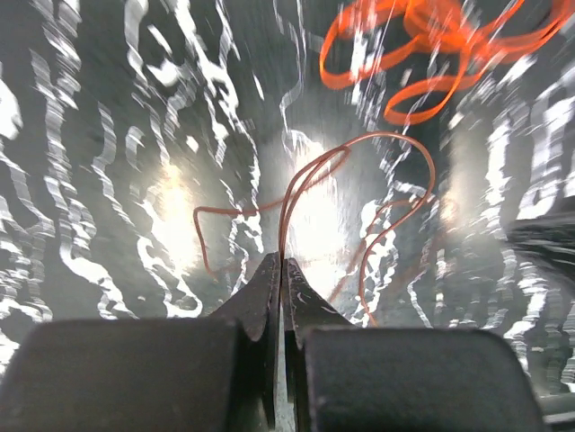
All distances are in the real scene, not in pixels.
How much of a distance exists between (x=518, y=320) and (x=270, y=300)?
29.1cm

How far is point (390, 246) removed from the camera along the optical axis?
0.269 metres

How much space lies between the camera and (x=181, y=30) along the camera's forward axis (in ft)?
0.728

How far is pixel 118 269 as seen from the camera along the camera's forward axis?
25.8 centimetres

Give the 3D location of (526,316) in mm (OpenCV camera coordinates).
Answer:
(202, 82, 295)

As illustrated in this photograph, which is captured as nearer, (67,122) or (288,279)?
(288,279)

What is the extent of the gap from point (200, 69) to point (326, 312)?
198mm

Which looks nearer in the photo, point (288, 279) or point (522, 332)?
point (288, 279)

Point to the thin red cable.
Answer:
[395,135]

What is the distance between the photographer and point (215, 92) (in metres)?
0.232

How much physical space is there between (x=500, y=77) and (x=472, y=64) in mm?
24

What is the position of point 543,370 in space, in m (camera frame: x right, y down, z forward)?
(0.228, 0.135, 0.310)

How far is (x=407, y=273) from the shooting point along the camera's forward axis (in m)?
0.276

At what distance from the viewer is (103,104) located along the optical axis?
22.9 centimetres

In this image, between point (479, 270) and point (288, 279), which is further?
point (479, 270)

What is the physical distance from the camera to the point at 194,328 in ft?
0.112

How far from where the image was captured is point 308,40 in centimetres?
22.9

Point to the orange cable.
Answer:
[431,18]

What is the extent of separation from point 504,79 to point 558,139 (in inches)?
2.50
